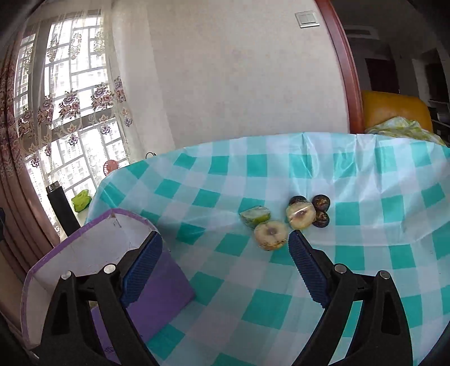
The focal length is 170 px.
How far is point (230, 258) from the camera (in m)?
0.306
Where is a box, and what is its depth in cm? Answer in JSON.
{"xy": [84, 248], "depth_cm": 28.3}
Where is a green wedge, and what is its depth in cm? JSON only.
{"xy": [255, 216], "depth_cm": 35.2}
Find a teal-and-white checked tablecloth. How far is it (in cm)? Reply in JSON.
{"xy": [366, 180], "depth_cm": 29.3}
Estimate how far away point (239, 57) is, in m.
0.668
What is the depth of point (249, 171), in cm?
44.4
